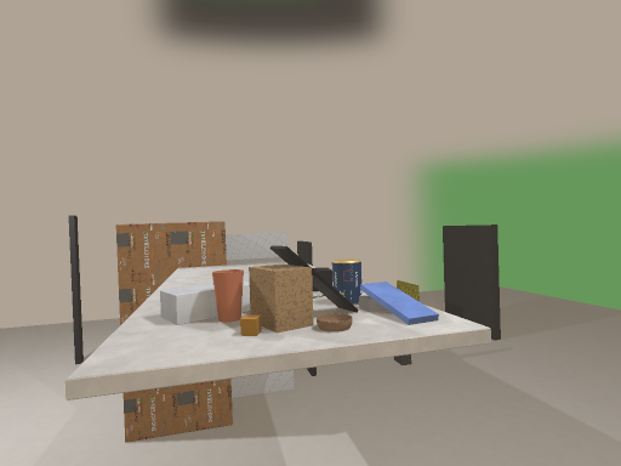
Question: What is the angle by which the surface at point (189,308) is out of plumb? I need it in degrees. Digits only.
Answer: 0

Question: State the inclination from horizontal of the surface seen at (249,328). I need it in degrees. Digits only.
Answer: 90

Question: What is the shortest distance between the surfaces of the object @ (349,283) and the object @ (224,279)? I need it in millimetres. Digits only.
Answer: 232

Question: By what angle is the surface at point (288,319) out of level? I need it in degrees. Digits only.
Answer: 90

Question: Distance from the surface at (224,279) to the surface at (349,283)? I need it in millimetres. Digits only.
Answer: 306

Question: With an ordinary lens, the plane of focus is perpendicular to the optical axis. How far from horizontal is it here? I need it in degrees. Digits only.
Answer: 89

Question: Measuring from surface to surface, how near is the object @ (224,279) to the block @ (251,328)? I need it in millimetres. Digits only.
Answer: 84

